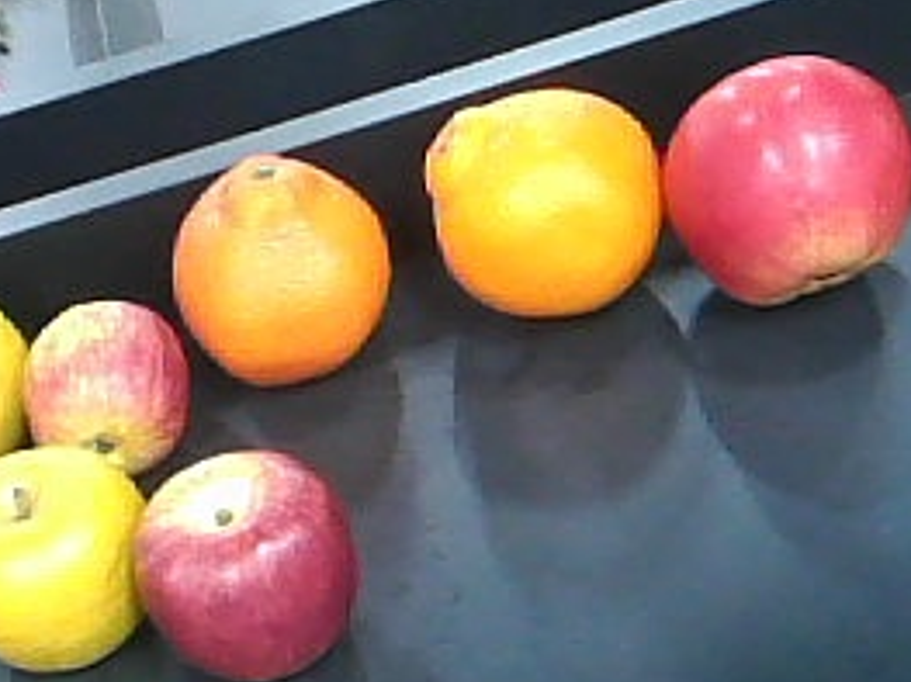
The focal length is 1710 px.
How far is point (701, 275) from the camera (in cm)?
72.4
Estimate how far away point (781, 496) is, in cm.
61.9
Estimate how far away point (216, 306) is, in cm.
69.2
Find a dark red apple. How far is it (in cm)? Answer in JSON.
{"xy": [791, 164], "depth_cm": 63.6}
